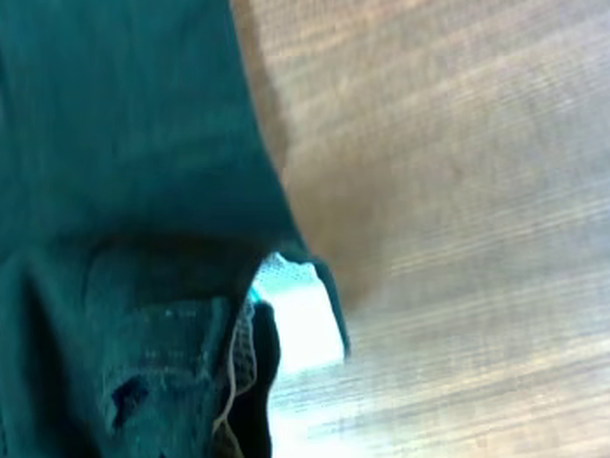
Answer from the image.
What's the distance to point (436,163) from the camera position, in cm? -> roughly 18.9cm
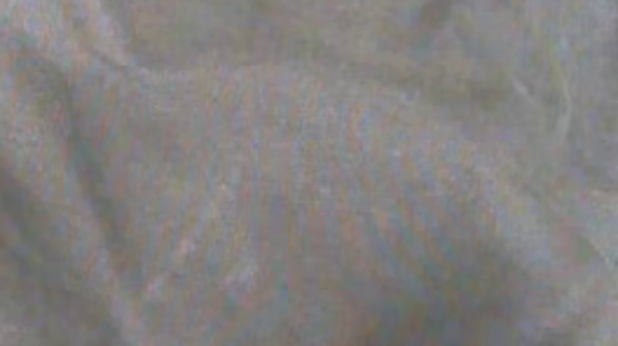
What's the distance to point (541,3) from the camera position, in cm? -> roughly 22.7cm
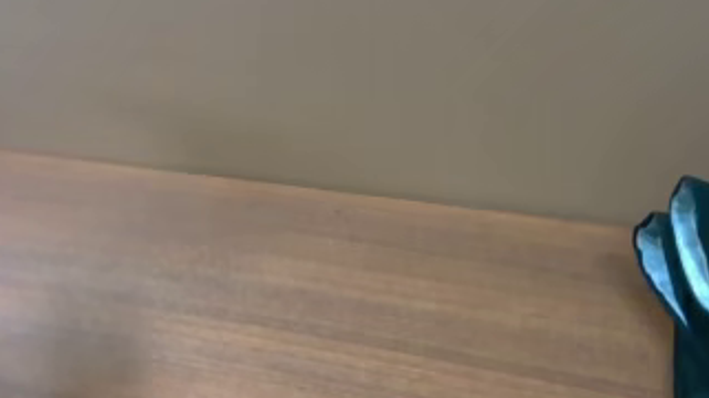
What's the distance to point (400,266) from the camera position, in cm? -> roughly 54.1cm
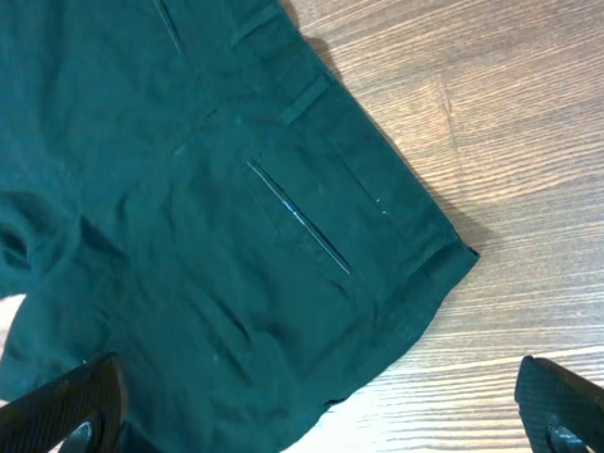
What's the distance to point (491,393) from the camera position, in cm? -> roughly 31.0cm
